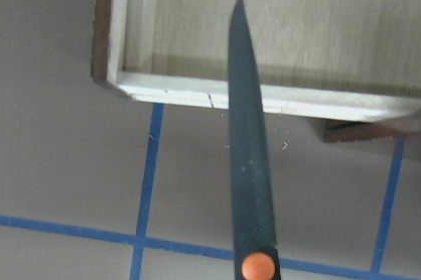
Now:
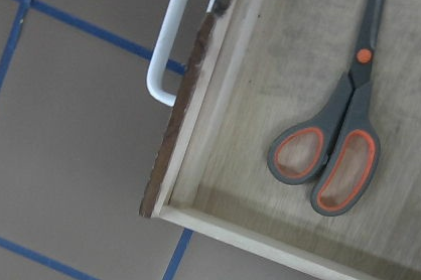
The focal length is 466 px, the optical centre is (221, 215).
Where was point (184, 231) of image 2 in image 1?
[149, 147]
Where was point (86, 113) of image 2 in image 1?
[4, 44]
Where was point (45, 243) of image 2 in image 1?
out of view
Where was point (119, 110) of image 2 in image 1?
[41, 31]
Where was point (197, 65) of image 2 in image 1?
out of view
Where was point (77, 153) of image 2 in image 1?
[6, 92]
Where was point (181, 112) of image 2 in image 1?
out of view
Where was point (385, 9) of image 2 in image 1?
out of view
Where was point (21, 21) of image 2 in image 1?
out of view
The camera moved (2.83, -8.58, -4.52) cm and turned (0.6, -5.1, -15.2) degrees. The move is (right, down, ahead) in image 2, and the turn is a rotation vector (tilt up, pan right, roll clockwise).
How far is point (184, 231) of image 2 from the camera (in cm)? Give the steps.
Match in image 1: (149, 147)
Lens distortion: small
With the camera's turn undone = (149, 147) rotated by (-0.6, 5.1, 15.2) degrees = (210, 142)
Shift in y = 142 - 231 = -89 px
Pixels from centre = 142 - 215 = -73 px
Depth = (focal length * move down - pixels from centre * move ahead) / shift = (466 * (-8.58) - (-73) * (-4.52)) / (-89) = (-3998.28 - 329.96) / (-89) = -4328.24 / (-89) = 48.6 cm
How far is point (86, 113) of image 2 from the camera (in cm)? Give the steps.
Match in image 1: (4, 44)
Lens distortion: small
With the camera's turn undone = (4, 44) rotated by (-0.6, 5.1, 15.2) degrees = (102, 11)
Shift in y = 11 - 113 = -102 px
Pixels from centre = 11 - 215 = -204 px
Depth = (focal length * move down - pixels from centre * move ahead) / shift = (466 * (-8.58) - (-204) * (-4.52)) / (-102) = (-3998.28 - 922.08) / (-102) = -4920.36 / (-102) = 48.2 cm
